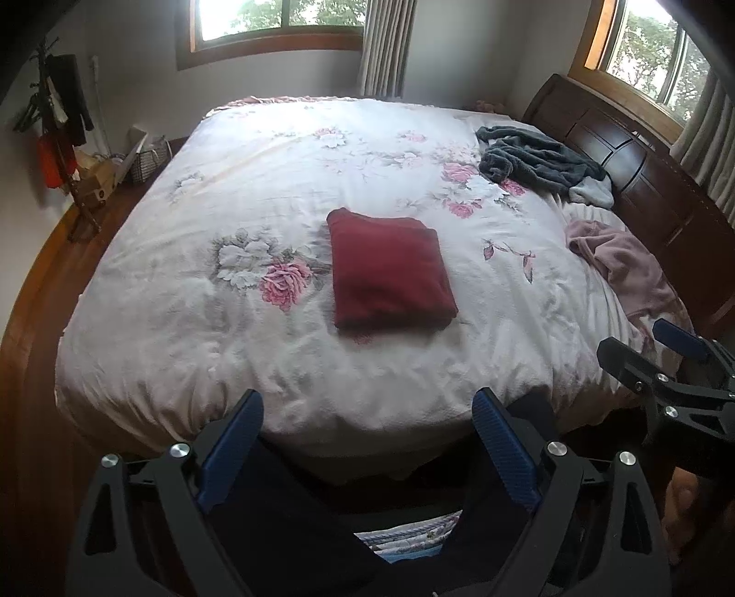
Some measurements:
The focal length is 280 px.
How far does the point at (513, 117) lie from the point of view of this shot?

60.5 in.

Length of the straight line joining the point at (260, 171) and the point at (513, 117)?

74.9 in.

What's the z-distance of the point at (260, 171) from the camera?

32.0 in.

